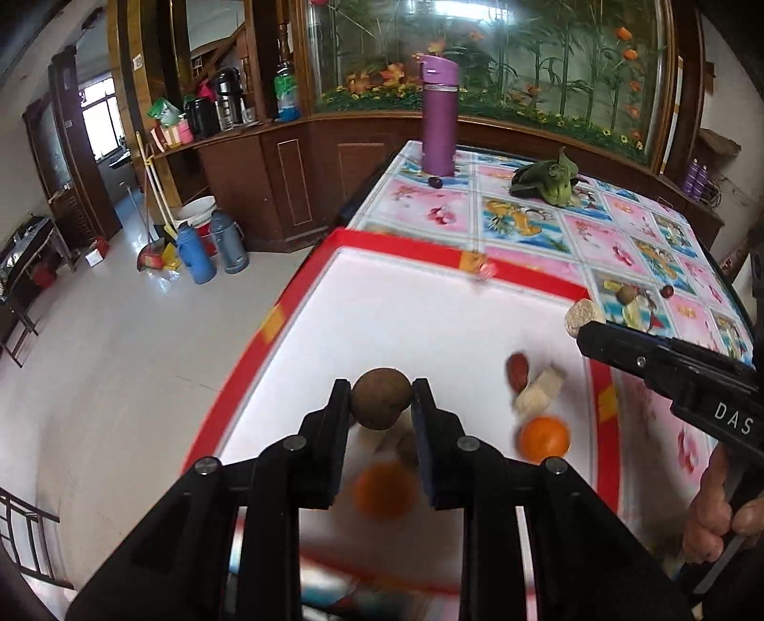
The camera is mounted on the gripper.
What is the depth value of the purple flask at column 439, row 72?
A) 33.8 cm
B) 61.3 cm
A
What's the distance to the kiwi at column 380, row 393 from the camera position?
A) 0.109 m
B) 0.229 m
A
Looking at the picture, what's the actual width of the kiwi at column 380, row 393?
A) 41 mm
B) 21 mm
B
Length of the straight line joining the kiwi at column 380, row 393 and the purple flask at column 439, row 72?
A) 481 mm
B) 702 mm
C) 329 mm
A
